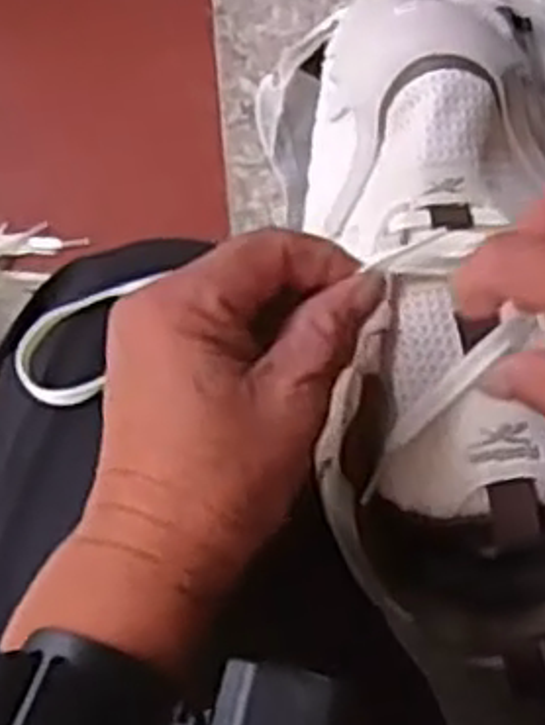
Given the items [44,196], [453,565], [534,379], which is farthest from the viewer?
[44,196]

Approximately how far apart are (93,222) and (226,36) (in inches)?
7.69

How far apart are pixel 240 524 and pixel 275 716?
0.169 ft

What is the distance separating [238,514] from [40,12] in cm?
73.9

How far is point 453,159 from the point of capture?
45.1cm

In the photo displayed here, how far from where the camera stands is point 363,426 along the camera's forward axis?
419mm

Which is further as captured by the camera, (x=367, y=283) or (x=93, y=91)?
(x=93, y=91)

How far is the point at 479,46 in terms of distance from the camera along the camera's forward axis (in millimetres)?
466

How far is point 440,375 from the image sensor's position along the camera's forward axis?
42.5 centimetres

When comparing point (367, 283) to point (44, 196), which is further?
point (44, 196)

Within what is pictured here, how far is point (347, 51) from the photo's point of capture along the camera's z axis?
19.74 inches

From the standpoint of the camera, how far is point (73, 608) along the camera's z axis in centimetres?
33.7

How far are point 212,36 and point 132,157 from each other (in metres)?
0.129

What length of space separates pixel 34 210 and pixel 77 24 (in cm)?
16.9

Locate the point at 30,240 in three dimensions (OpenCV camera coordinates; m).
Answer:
(-0.177, -0.091, 0.916)

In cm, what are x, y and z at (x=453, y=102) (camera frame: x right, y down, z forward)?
(6.8, -9.8, 45.3)

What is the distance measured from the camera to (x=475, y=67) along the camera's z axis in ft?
1.515

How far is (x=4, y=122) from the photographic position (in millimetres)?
953

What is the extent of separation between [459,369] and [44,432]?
0.505 feet

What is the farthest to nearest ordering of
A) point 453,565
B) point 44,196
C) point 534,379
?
point 44,196, point 453,565, point 534,379

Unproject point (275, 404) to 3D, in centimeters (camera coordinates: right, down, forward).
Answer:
(0.1, 1.2, 35.1)

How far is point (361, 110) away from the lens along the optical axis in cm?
47.8

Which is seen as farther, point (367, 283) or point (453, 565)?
point (453, 565)
